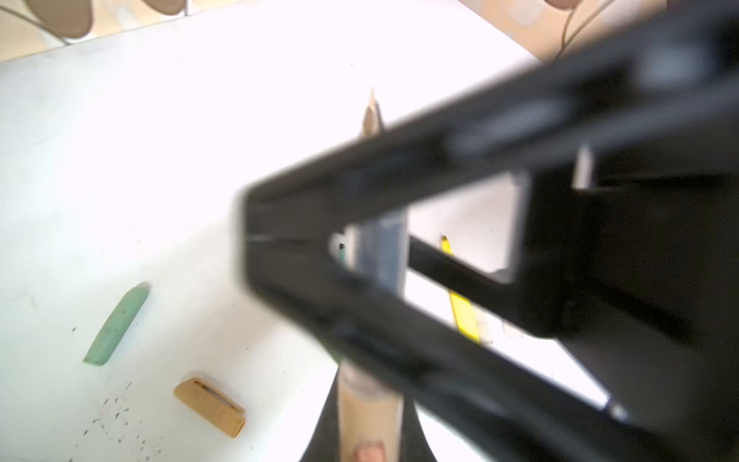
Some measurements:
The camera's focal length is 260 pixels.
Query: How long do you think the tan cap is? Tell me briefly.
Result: I make the tan cap about 58 millimeters.
